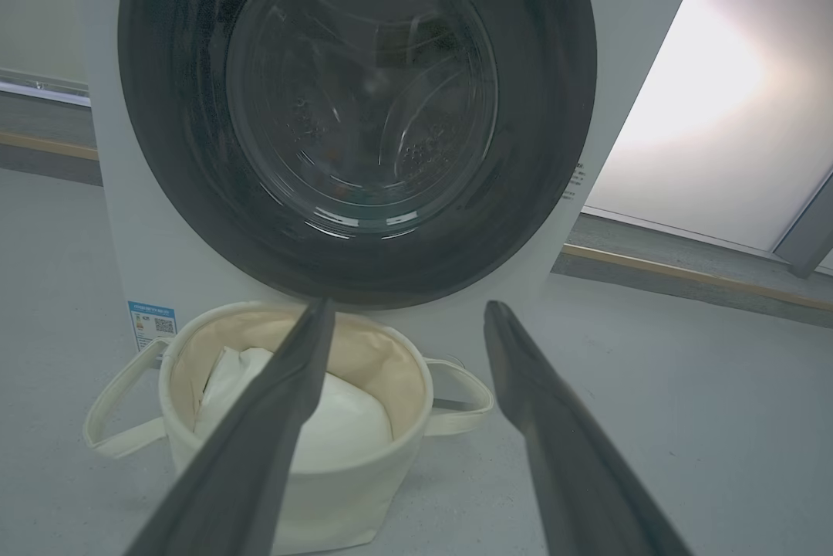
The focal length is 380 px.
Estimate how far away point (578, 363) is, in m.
0.923
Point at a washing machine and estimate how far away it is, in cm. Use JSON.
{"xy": [357, 144], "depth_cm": 48.6}
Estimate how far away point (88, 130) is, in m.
1.126
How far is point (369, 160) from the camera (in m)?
0.494
